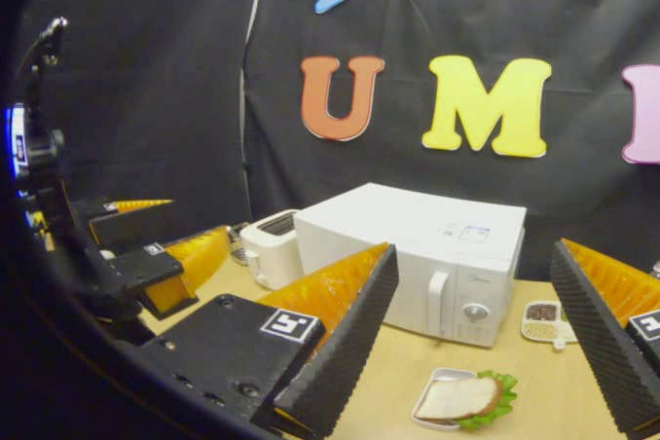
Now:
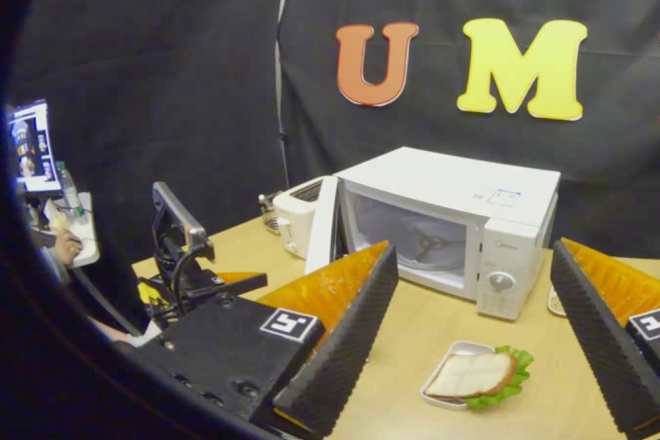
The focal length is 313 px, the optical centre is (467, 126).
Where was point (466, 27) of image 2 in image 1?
[433, 64]
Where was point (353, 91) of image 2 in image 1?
[317, 124]
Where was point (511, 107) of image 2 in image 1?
[476, 145]
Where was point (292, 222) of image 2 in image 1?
[261, 255]
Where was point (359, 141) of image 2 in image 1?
[323, 176]
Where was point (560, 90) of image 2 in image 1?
[524, 127]
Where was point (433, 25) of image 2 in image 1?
[399, 60]
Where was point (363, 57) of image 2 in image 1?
[328, 91]
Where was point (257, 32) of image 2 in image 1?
[224, 57]
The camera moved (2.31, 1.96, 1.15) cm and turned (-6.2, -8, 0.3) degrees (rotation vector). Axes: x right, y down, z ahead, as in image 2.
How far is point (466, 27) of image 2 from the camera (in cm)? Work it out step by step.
Same point in image 1: (433, 64)
Lens distortion: too large to triangulate
Depth by eye: about 89.1 cm
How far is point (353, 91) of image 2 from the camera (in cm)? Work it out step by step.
Same point in image 1: (317, 124)
Lens distortion: too large to triangulate
Depth by eye: about 102.7 cm
